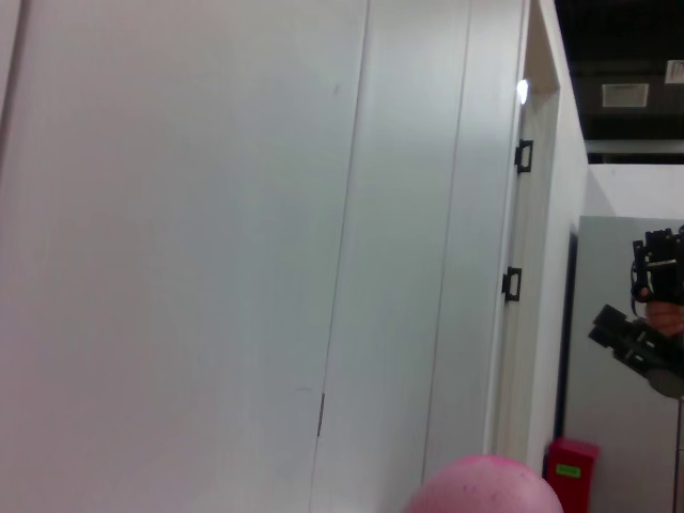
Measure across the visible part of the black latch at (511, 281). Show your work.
Actual size ≈ 12.9 cm
Opposite edges: (510, 301), (513, 268)
Size in pixels = √((513 − 510)² + (301 − 268)²) = 33 px
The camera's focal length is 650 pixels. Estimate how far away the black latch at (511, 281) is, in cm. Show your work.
Distance = focal length × actual size ÷ size in pixels = 650 × 12.9 ÷ 33 = 254.1 cm
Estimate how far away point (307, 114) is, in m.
0.599
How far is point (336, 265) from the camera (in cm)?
69.7
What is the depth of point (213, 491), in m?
0.541
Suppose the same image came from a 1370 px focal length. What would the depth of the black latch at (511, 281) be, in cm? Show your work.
Distance = focal length × actual size ÷ size in pixels = 1370 × 12.9 ÷ 33 = 535.5 cm
